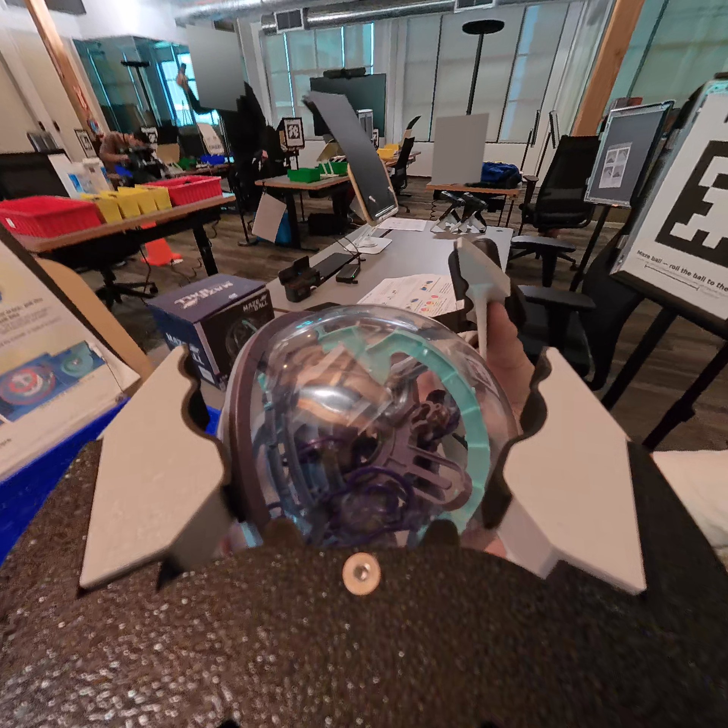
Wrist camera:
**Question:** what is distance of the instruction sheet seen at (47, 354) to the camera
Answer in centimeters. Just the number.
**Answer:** 42.5

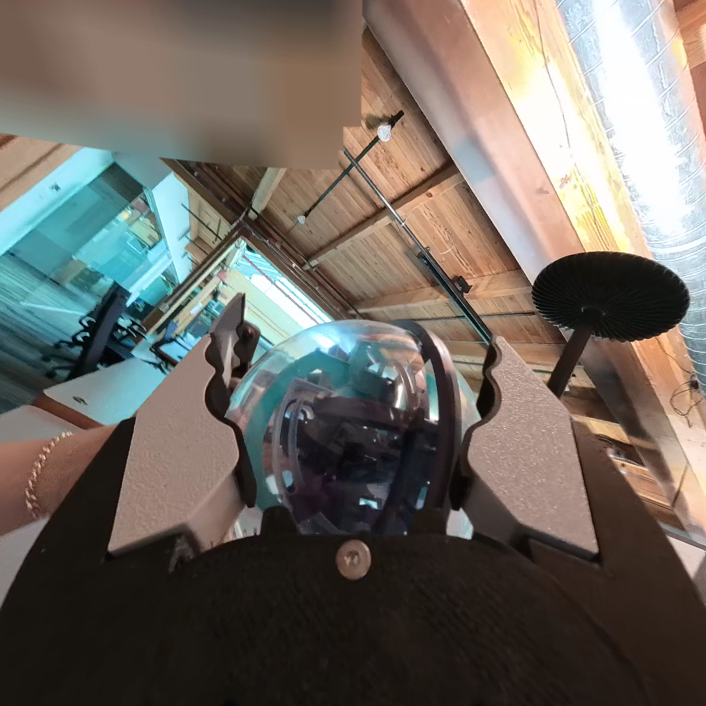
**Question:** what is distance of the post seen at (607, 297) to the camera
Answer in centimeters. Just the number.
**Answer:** 93.4

